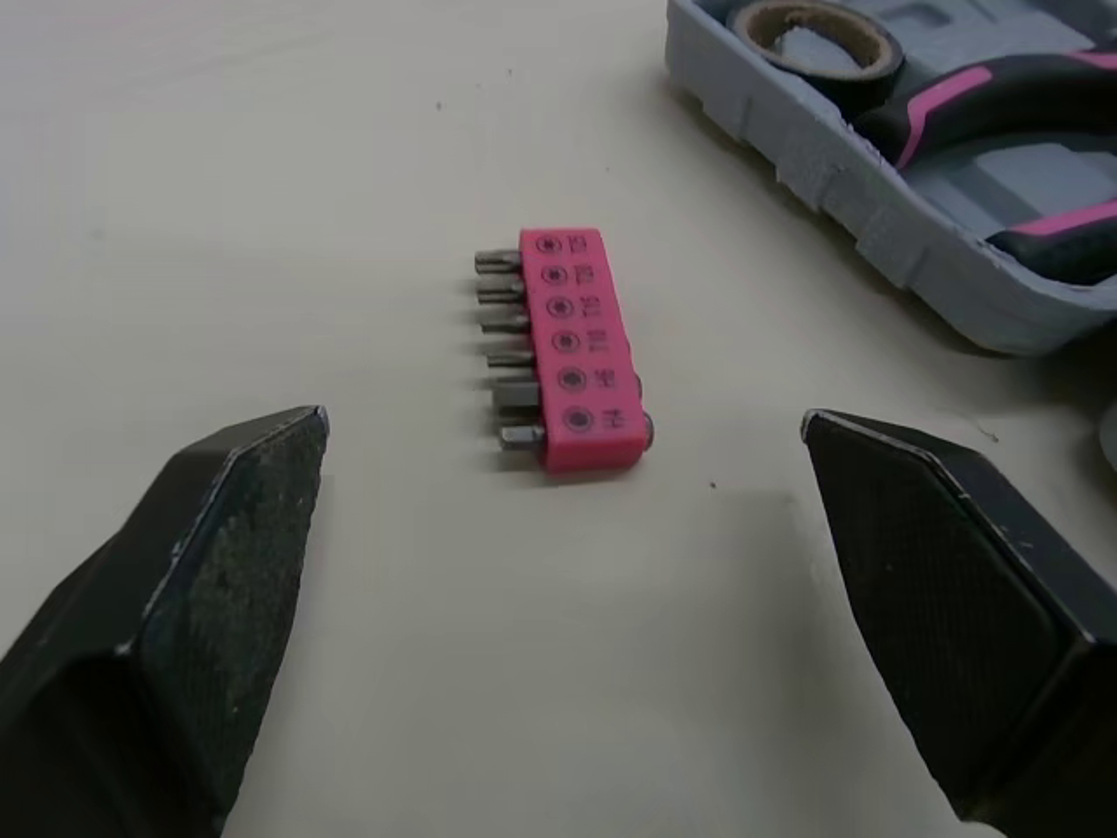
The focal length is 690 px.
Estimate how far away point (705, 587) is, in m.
0.097
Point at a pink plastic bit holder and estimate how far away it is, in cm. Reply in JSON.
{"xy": [585, 341], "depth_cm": 11.0}
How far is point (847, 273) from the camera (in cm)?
13.7
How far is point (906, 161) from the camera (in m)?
0.135
